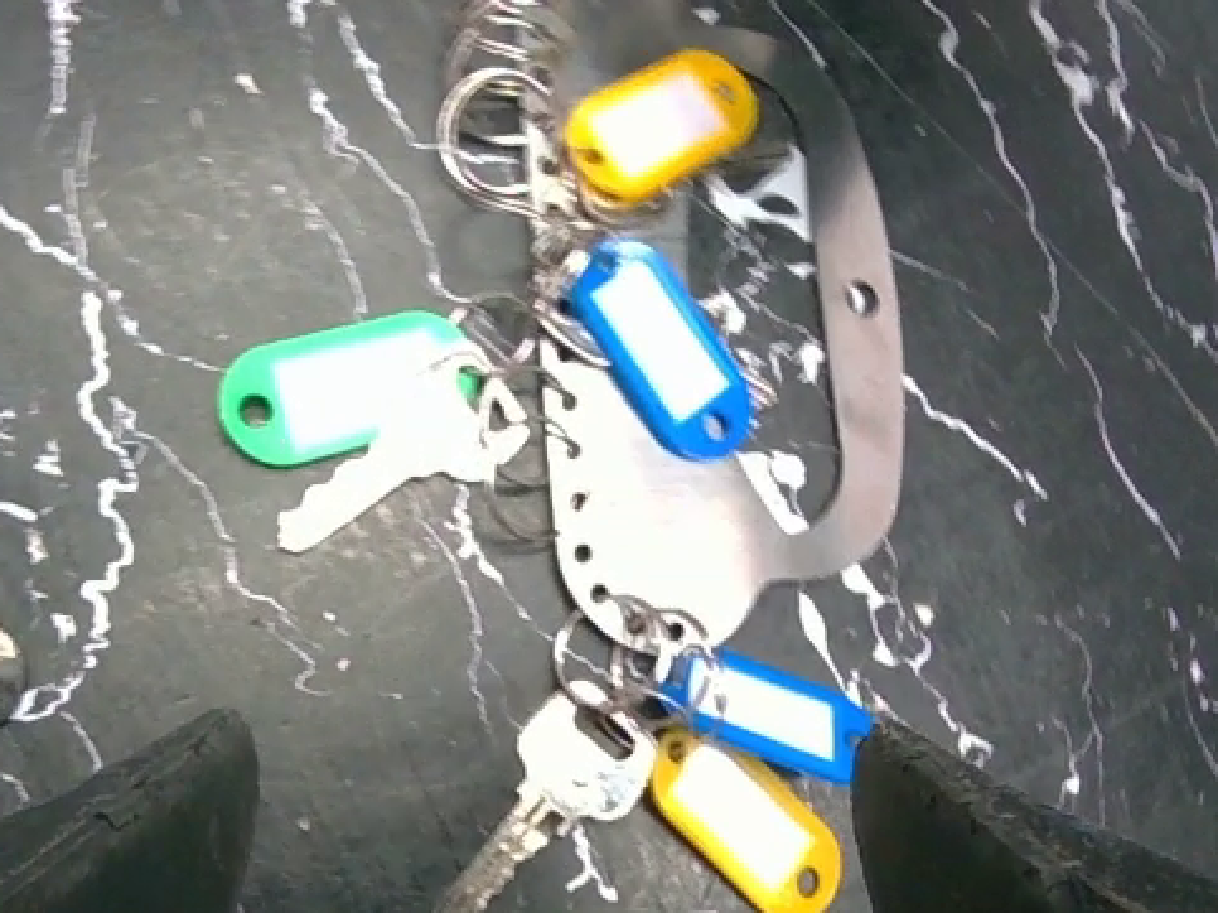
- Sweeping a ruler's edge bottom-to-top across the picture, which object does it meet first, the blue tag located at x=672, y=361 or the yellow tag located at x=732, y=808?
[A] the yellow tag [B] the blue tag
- [A] the yellow tag
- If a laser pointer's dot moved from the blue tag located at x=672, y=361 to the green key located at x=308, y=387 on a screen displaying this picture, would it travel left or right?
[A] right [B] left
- [B] left
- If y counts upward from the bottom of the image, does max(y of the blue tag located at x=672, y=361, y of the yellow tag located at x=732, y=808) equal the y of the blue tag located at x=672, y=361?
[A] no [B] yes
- [B] yes
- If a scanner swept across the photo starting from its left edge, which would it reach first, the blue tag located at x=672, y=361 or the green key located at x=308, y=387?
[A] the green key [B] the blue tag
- [A] the green key
